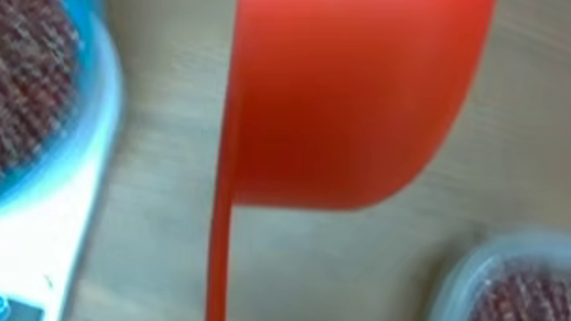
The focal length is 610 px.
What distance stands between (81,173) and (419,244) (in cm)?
19.1

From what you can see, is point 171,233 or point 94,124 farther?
point 171,233

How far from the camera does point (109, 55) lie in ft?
1.054

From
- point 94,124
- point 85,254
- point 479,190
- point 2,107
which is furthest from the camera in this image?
point 479,190

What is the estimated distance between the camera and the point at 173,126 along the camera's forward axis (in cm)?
34.4

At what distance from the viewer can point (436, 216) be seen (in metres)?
0.353

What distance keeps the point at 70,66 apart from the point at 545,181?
10.51 inches

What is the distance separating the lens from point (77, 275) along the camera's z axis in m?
0.333

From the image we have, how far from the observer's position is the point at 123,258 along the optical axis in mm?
336

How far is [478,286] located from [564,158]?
11.5 centimetres

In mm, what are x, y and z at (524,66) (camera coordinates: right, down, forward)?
(135, -53, 364)

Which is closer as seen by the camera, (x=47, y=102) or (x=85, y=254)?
(x=47, y=102)

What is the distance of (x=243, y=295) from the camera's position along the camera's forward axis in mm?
340

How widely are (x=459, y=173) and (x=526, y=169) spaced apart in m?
0.038

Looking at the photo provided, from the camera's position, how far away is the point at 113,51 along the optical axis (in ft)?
1.066

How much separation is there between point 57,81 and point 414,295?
0.736 feet

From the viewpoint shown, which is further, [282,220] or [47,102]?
[282,220]

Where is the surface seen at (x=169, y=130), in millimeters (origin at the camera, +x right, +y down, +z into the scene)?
(-66, -17, 343)

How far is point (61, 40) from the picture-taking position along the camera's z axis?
0.960 ft

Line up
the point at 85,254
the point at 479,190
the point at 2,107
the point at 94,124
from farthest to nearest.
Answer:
the point at 479,190, the point at 85,254, the point at 94,124, the point at 2,107

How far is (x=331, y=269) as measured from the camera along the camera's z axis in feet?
1.134

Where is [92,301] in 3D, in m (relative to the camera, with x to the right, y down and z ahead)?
(-0.109, 0.080, 0.333)

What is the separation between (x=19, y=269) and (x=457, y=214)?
0.243 m
